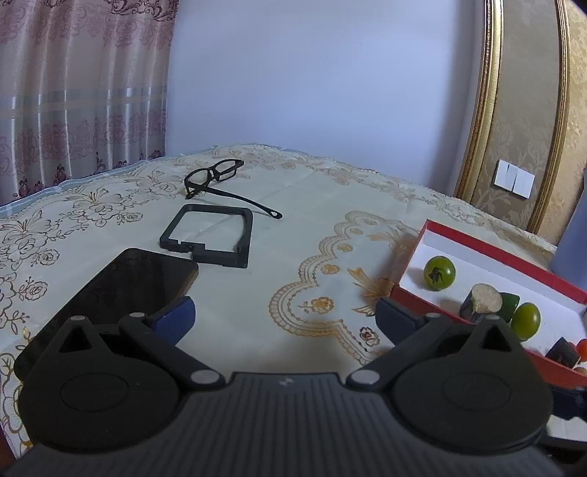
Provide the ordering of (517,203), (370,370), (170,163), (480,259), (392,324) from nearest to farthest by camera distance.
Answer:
(370,370) < (392,324) < (480,259) < (170,163) < (517,203)

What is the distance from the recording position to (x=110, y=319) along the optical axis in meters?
0.148

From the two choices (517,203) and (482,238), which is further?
(517,203)

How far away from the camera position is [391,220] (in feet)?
1.306

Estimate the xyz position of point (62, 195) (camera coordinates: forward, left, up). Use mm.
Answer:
(325, 356, 59)

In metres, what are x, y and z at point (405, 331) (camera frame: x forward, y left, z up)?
(0.098, -0.048, -0.040)

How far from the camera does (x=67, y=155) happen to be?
675 mm

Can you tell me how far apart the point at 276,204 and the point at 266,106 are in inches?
28.36

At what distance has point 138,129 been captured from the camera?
101.8 centimetres

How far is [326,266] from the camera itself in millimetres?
263

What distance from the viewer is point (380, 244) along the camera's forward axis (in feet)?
1.044

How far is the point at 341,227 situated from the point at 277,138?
74.1cm

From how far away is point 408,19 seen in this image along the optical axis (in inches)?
26.36

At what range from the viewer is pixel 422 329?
8.3 cm

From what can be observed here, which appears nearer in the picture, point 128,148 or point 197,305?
point 197,305

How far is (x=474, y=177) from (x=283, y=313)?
0.849m

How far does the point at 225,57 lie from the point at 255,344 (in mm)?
1101

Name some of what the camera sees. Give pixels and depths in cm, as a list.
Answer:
- black phone [121,289]: 17.8 cm
